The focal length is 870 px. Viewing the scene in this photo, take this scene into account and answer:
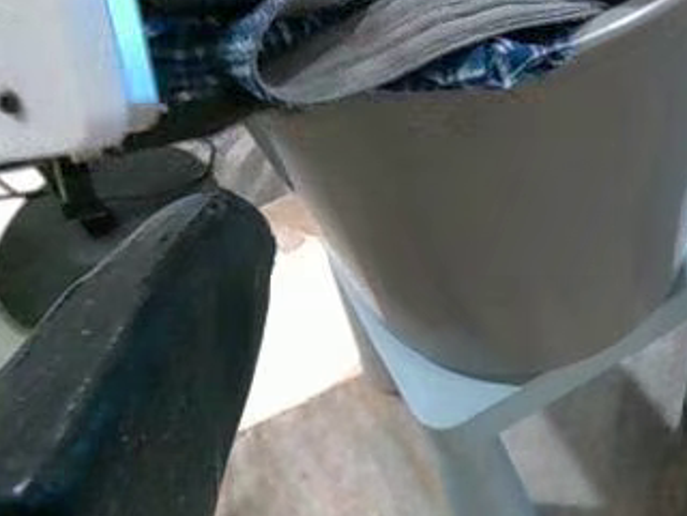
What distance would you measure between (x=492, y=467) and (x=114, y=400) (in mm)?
623

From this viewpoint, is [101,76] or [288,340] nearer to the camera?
[101,76]

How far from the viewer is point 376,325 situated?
2.035 feet

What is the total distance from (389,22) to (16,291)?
0.942 meters

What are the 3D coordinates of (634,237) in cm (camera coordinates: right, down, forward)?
(16.7, -1.2, 48.4)

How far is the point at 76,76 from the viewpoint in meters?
0.221

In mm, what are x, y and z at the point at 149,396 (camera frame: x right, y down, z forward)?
(-15, 11, 72)

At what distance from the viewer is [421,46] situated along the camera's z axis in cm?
30.9

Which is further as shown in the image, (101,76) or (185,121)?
(185,121)

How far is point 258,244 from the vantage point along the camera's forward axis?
0.345 feet

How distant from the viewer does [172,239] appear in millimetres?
86

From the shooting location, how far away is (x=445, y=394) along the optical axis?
0.582 m

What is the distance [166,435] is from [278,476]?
86.1cm

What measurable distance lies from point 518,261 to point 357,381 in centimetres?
49.6

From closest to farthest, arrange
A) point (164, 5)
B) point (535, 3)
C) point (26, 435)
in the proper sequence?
point (26, 435)
point (164, 5)
point (535, 3)

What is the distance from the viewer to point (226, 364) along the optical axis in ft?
0.297

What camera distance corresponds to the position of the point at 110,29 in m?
0.225

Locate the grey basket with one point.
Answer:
[522,222]
